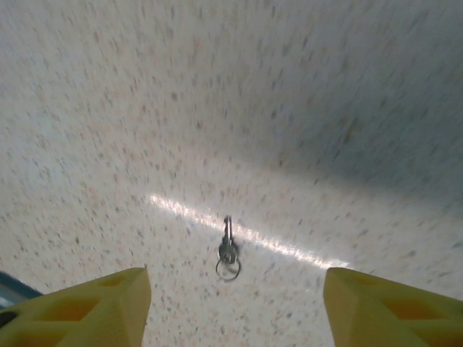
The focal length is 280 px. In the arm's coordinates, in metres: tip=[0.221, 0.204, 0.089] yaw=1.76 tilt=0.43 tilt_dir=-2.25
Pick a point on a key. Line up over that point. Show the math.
Key: at (228, 249)
Going straight down, the gripper lands at: (274, 217)
Offset right in the image ~ -0.029 m
Offset up in the image ~ -0.023 m
Image right, in the arm's axes = (cos(yaw), sin(yaw)) = (cos(1.76), sin(1.76)) = (-0.188, 0.982)
Image up, in the arm's axes = (-sin(yaw), cos(yaw)) = (-0.982, -0.188)
Move = offset right * image right + offset up * image up = -0.029 * (-0.188, 0.982) + (-0.023) * (-0.982, -0.188) = (0.028, -0.024) m
New position = tip + move = (0.221, 0.204) + (0.028, -0.024) = (0.249, 0.180) m
Distance to move = sqrt(0.028**2 + (-0.024)**2) = 0.037 m
Lined up before moving (within 0.02 m)? 0.037 >= 0.02, so no
